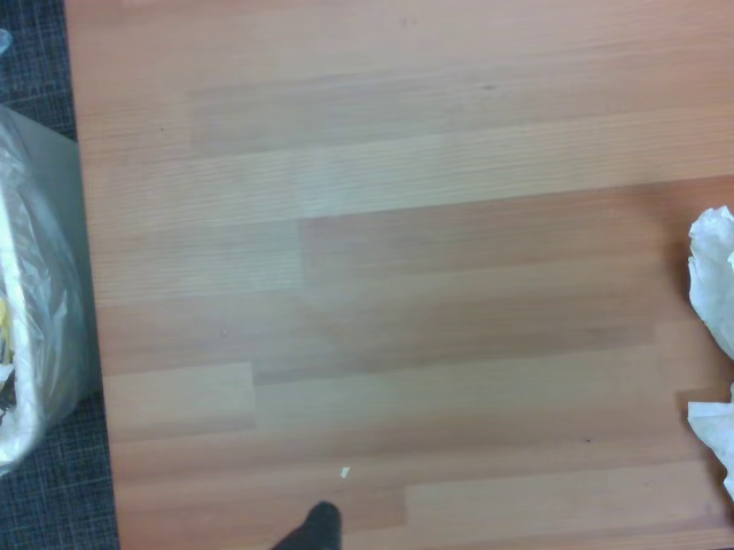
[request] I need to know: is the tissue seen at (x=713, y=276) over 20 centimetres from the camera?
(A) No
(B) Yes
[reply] B
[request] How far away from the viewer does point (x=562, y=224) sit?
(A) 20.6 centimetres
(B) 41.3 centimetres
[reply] B
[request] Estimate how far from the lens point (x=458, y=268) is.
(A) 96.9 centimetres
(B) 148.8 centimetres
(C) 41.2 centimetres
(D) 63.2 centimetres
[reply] C
